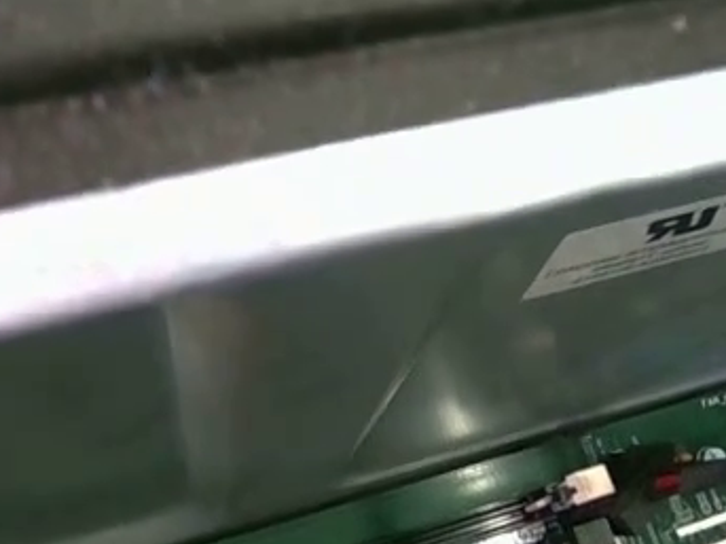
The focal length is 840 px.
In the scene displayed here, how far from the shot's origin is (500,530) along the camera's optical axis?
0.178 meters

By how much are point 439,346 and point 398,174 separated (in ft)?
0.210

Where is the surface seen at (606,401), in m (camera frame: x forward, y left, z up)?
(0.179, -0.052, -0.028)

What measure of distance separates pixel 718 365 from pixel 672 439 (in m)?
0.025

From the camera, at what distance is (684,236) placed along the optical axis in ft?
0.300

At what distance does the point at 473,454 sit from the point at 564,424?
0.022m

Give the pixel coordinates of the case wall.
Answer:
(314,284)

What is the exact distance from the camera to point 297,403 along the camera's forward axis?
10.5cm

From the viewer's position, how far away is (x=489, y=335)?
10.3 centimetres

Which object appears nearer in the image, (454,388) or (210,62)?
(210,62)

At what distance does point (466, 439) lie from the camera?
168 millimetres

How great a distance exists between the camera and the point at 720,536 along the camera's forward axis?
0.619 ft

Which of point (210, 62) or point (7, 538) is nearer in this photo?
point (210, 62)

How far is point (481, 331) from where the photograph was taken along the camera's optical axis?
0.330 ft

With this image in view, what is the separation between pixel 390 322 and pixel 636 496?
4.10 inches

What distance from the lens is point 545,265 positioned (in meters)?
0.086

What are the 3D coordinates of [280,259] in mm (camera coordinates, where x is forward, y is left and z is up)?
(36, 4, 1)

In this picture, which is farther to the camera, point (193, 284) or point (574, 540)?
point (574, 540)
